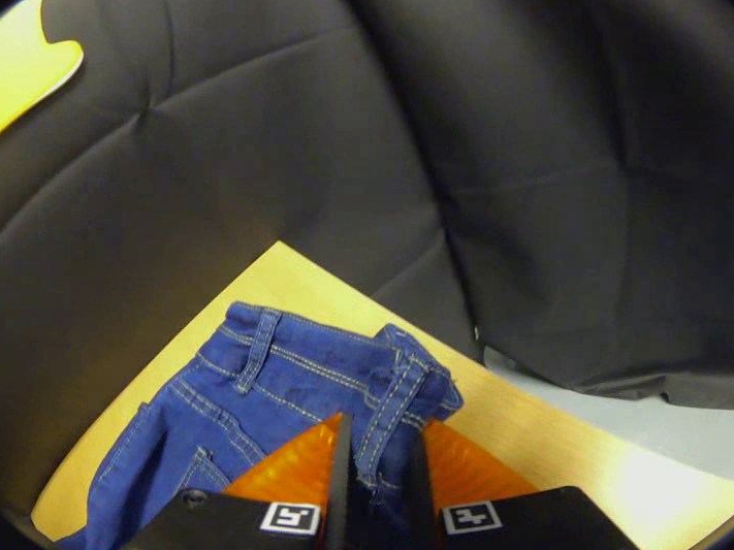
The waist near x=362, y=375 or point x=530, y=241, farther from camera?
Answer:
From the camera's viewpoint, the farther of the waist near x=362, y=375 and point x=530, y=241 is point x=530, y=241.
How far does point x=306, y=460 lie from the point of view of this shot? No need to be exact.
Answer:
The range from the camera to point x=306, y=460 is 99mm.
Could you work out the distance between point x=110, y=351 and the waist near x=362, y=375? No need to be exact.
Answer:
The distance from point x=110, y=351 to the waist near x=362, y=375 is 302mm.
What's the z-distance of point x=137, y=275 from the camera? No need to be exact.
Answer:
Point x=137, y=275 appears at a camera distance of 267mm.
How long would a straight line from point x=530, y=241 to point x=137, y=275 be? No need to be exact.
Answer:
Point x=530, y=241 and point x=137, y=275 are 482mm apart.
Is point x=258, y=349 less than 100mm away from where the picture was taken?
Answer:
No.
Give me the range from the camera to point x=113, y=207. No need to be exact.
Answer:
From the lens, point x=113, y=207 is about 225mm away.
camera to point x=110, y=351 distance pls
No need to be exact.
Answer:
Point x=110, y=351 sits 269mm from the camera.
